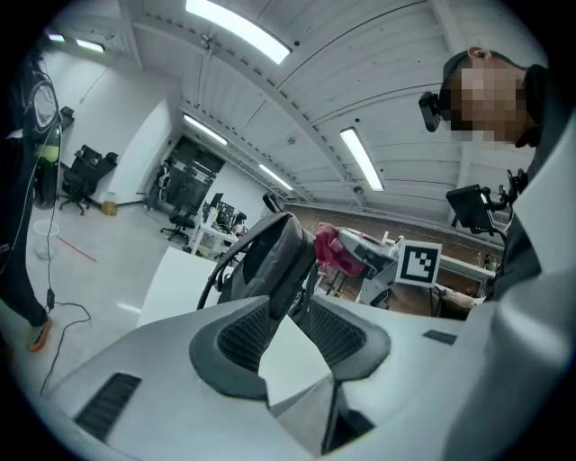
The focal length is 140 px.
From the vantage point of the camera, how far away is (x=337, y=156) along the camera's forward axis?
237.0cm

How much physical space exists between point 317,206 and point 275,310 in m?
4.544

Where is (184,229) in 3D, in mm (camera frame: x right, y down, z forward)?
(-2398, -17, 2642)

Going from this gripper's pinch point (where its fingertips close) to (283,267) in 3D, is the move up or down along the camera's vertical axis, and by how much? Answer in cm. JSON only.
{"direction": "down", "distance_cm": 2.9}

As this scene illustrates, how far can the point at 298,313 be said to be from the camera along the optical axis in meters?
1.155

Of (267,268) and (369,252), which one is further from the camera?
(267,268)

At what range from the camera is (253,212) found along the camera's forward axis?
4908mm

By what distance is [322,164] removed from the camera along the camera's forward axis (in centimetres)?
288.5

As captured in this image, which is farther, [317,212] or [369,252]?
[317,212]

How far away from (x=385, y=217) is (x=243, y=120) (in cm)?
393.9

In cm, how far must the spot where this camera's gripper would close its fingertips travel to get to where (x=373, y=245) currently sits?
18.7

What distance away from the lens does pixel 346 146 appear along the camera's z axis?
2.019m

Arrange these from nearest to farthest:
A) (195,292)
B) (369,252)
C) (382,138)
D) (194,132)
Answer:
(369,252), (195,292), (382,138), (194,132)

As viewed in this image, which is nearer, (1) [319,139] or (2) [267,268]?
(2) [267,268]

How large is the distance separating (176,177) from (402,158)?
19.417ft

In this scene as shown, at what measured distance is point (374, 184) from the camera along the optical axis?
1.984 metres

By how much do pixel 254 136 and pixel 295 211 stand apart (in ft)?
10.577

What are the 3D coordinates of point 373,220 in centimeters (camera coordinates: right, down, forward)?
(213.7, -25.1, 317.7)

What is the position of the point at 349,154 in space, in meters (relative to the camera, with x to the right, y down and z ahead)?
(1.077, -1.361, 2.154)

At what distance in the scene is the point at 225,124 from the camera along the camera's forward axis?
275.1cm

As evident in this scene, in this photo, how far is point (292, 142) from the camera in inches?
100.80

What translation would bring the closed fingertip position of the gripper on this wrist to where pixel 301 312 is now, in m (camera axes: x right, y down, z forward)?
(0.095, 0.709, 1.024)

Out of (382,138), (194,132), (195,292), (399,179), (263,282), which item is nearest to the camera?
(263,282)

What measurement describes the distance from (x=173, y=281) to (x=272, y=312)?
1.499 feet

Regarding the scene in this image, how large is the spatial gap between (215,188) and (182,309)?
473.4 cm

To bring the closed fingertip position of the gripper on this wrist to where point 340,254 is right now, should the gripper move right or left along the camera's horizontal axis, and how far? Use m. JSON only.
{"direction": "right", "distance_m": 0.097}

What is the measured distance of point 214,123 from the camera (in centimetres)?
267.5
